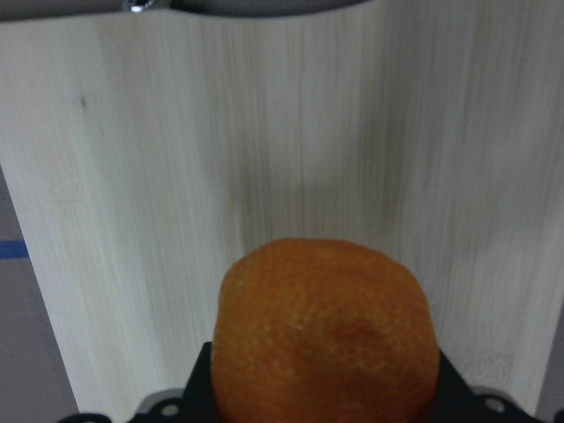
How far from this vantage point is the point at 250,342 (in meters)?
0.119

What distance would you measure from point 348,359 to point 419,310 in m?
0.032

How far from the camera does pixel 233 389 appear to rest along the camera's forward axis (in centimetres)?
11.7

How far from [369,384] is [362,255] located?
4.4 centimetres

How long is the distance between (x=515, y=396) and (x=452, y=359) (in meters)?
0.043

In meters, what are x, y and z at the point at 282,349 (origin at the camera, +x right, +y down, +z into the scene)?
(-0.002, 0.039, 0.115)

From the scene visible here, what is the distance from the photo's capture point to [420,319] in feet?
0.430

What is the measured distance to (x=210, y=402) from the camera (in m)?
0.115

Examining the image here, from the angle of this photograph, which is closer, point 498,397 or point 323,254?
point 498,397

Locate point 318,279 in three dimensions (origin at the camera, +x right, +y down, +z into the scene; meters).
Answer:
(0.009, 0.021, 0.127)

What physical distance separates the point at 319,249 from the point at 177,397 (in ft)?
0.208

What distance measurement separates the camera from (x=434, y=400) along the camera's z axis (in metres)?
0.119

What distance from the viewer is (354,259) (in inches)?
5.51

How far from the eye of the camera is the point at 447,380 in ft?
0.412

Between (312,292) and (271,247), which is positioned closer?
(312,292)

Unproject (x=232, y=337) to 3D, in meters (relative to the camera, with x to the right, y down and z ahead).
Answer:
(-0.017, 0.038, 0.124)

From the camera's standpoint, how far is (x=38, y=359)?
9.28 inches

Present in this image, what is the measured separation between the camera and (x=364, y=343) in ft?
0.384

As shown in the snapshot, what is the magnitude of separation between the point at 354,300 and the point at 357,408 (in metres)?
0.030

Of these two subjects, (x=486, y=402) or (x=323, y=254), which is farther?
(x=323, y=254)

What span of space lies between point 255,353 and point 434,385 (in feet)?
0.181
